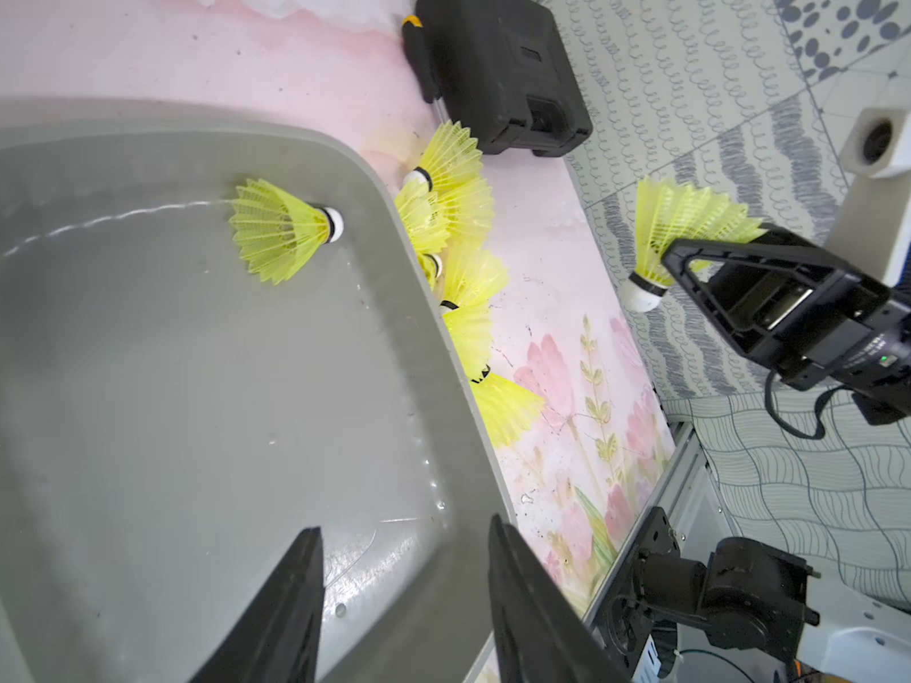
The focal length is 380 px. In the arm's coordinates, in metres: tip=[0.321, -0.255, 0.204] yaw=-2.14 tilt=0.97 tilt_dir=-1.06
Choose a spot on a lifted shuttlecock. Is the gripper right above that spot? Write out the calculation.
Lifted shuttlecock: pixel (680, 227)
Spot straight below the gripper: (239, 509)
Offset right in the picture ≈ 0.197 m
Offset up in the picture ≈ 0.154 m
Picture right, in the arm's axes = (cos(yaw), sin(yaw)) = (cos(-2.14), sin(-2.14)) = (-0.539, -0.842)
Picture up, in the arm's axes = (-sin(yaw), cos(yaw)) = (0.842, -0.539)
Move = offset right * picture right + offset up * picture up = 0.197 * (-0.539, -0.842) + 0.154 * (0.842, -0.539) = (0.023, -0.249) m
Target = tip + move = (0.321, -0.255) + (0.023, -0.249) = (0.344, -0.504) m
Distance to move = sqrt(0.023^2 + (-0.249)^2) = 0.250 m
Lined up (within 0.02 m)? 0.250 >= 0.02, so no
